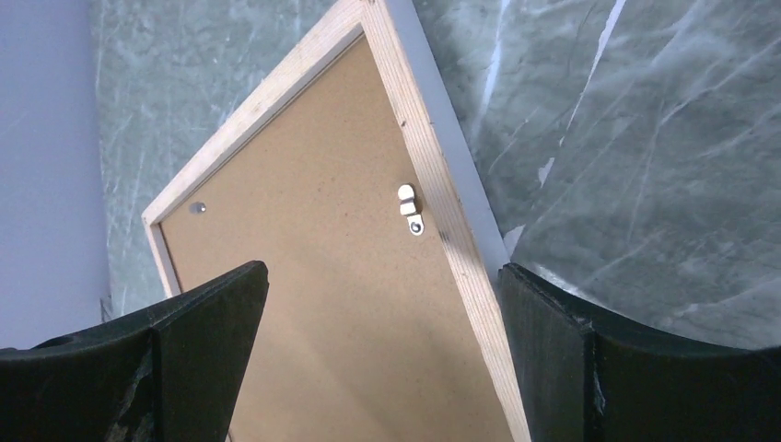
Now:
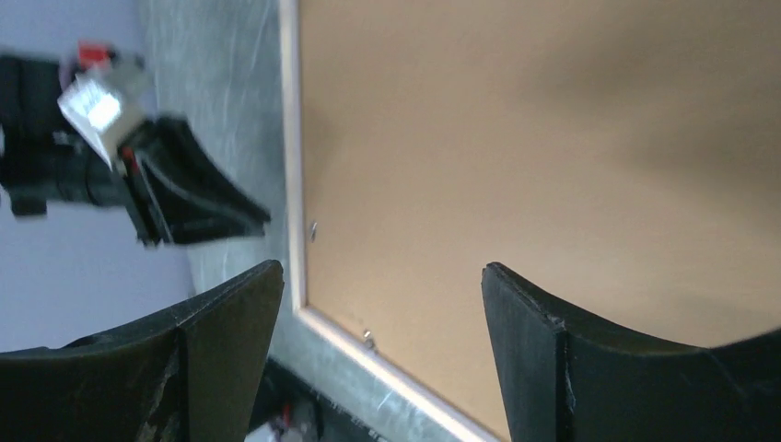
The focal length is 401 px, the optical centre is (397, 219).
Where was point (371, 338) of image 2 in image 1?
out of view
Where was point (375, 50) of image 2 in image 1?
[444, 341]
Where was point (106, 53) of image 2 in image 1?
moved
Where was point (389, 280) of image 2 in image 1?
out of view
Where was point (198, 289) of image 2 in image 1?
[116, 307]
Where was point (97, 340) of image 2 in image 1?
on the gripper
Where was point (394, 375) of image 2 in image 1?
out of view
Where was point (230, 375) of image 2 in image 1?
on the gripper
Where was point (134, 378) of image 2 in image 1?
on the gripper
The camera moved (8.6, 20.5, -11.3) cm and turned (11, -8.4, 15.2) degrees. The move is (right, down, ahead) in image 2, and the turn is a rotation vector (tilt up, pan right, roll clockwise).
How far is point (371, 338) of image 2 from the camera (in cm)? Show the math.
In image 1: out of view, so can't triangulate
Estimated depth ≈ 36.8 cm
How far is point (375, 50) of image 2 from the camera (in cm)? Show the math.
In image 1: (444, 341)
Lens distortion: small
With the camera's turn undone = (444, 341) rotated by (-11, 8.4, -15.2) degrees = (556, 409)
Disparity in y = 409 - 50 = 359 px
Pixels from centre = 409 - 219 = 190 px
Depth = (focal length * move down - pixels from centre * move ahead) / disparity = (401 * 20.5 - 190 * (-11.3)) / 359 = (8220.5 - (-2147)) / 359 = 10367.5 / 359 = 28.9 cm
